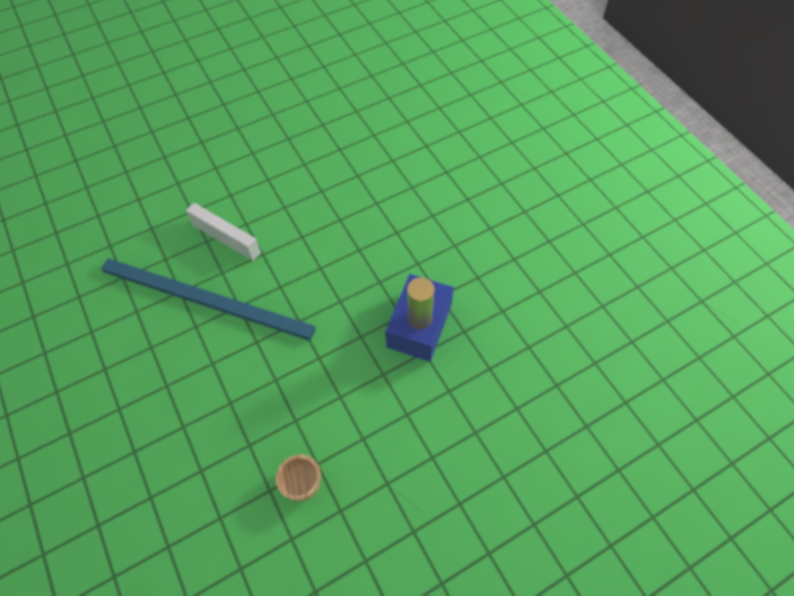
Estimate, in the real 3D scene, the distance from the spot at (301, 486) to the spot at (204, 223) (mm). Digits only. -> 268
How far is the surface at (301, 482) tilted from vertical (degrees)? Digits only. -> 90
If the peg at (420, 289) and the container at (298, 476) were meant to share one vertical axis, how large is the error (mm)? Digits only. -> 161
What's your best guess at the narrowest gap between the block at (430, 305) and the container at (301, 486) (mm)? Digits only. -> 118
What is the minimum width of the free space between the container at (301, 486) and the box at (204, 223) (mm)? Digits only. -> 202
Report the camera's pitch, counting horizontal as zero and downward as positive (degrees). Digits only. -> 61
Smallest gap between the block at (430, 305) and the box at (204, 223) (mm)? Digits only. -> 150
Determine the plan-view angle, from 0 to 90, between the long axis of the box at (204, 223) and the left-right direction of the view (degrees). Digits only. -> 33
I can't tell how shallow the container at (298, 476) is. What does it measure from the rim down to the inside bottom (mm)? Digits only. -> 14
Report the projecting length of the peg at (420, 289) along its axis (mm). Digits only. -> 51
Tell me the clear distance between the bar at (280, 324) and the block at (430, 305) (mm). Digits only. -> 66
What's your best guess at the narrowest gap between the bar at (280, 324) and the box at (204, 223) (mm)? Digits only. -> 47
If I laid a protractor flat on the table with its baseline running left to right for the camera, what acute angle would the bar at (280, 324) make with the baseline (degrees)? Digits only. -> 20
